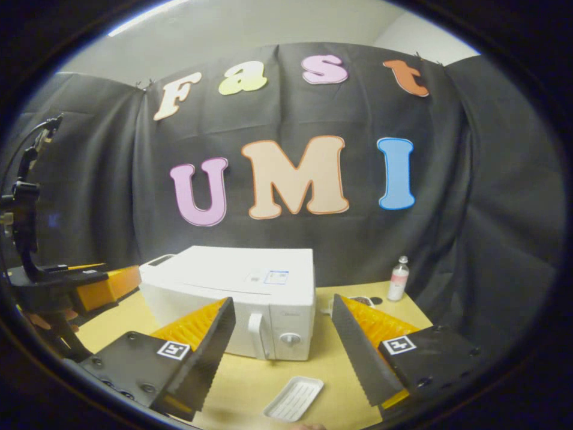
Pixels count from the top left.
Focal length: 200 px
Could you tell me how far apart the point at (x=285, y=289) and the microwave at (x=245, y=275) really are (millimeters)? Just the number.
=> 113
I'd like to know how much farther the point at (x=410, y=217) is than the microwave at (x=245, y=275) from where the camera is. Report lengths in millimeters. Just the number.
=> 234
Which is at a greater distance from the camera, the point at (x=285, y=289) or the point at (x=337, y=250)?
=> point at (x=337, y=250)
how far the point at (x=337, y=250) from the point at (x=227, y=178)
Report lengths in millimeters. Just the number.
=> 519
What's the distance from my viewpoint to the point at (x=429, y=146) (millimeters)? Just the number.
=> 587
